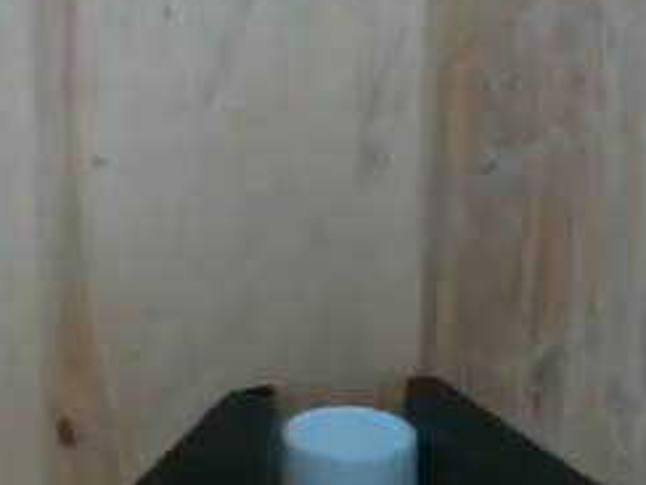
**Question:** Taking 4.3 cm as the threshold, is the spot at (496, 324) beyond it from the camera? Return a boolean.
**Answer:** True

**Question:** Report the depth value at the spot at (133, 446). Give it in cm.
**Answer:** 9.6 cm or so.

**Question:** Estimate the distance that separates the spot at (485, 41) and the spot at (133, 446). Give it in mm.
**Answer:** About 59 mm, straight-line.

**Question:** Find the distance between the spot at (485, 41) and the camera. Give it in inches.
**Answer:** Around 3.6 in.

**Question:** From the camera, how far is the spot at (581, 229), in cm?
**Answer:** 9.6 cm, roughly.

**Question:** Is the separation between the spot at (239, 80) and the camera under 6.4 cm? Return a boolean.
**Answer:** False

